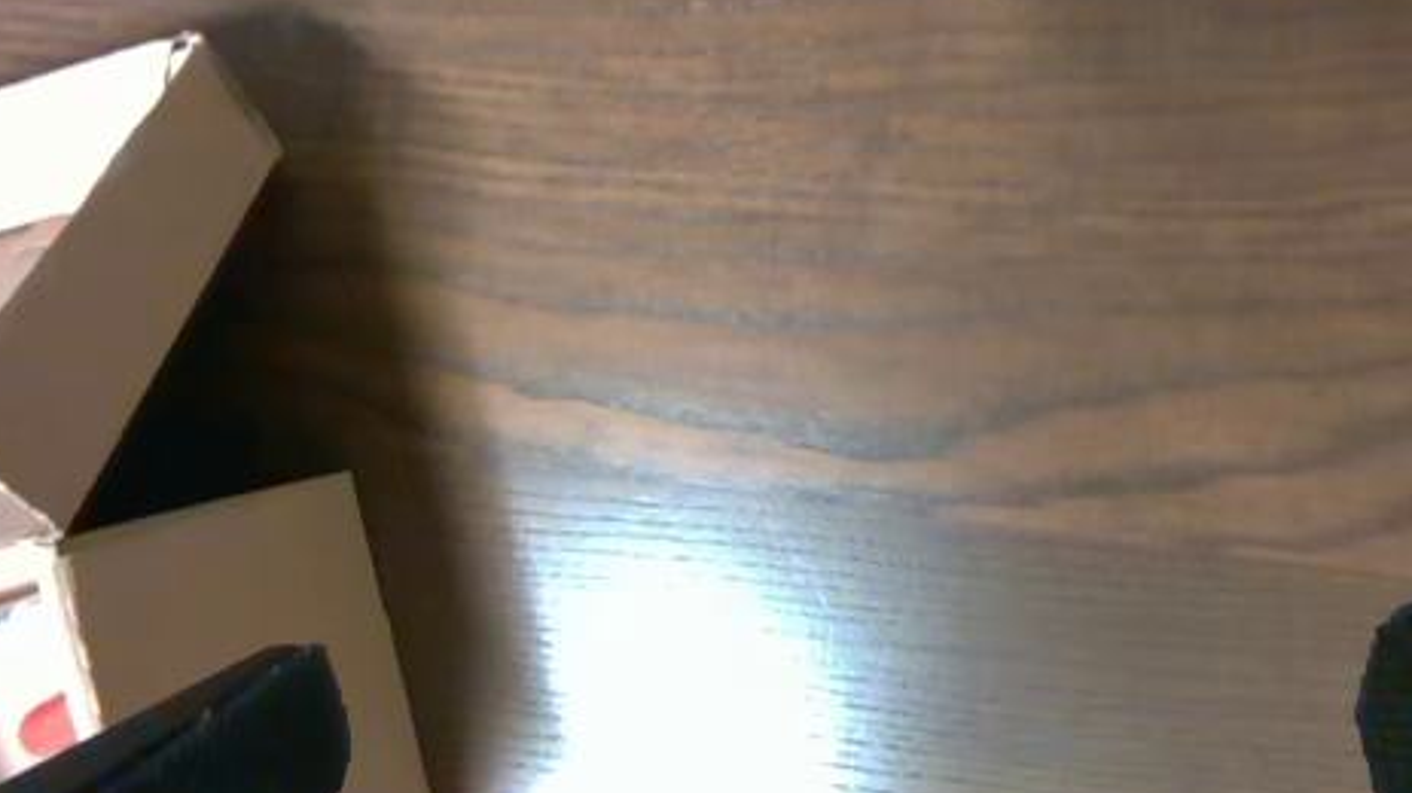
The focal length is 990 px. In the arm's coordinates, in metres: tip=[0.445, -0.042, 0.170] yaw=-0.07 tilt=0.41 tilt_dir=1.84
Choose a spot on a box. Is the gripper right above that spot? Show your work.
Box: at (7, 660)
Where the gripper would land: (916, 455)
Gap right in the picture ≈ -0.292 m
Gap up in the picture ≈ -0.075 m
Picture right, in the arm's axes = (cos(yaw), sin(yaw)) = (cos(-0.07), sin(-0.07)) = (0.998, -0.070)
Picture up, in the arm's axes = (-sin(yaw), cos(yaw)) = (0.070, 0.998)
Move = gap right * picture right + gap up * picture up = -0.292 * (0.998, -0.070) + (-0.075) * (0.070, 0.998) = (-0.297, -0.054) m
Goal = tip + move = (0.445, -0.042) + (-0.297, -0.054) = (0.148, -0.096) m
Distance to move = sqrt((-0.297)^2 + (-0.054)^2) = 0.302 m
Lined up (within 0.02 m)? 0.302 >= 0.02, so no
